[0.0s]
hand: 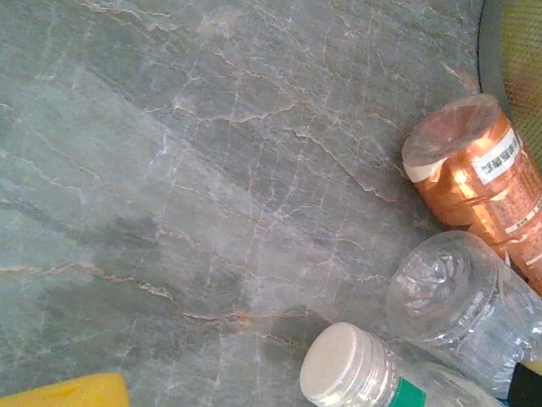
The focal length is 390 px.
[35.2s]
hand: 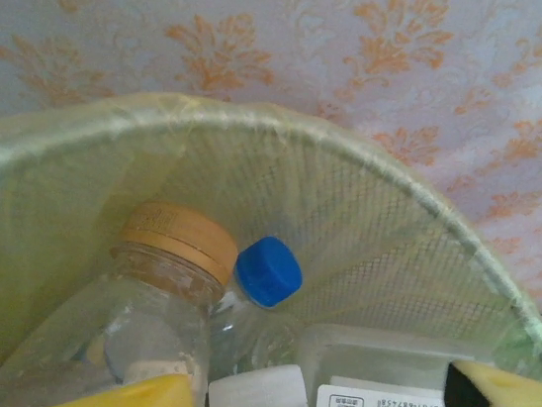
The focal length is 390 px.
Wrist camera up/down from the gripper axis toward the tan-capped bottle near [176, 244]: Up.
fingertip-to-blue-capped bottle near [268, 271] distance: 9.4 cm.
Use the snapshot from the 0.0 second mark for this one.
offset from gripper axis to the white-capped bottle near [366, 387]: Right: 2.2 cm, down: 6.1 cm.
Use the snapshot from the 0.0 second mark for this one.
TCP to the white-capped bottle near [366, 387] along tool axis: 5.6 cm.
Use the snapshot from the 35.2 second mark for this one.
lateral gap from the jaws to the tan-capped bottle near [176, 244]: Left: 4.7 cm.
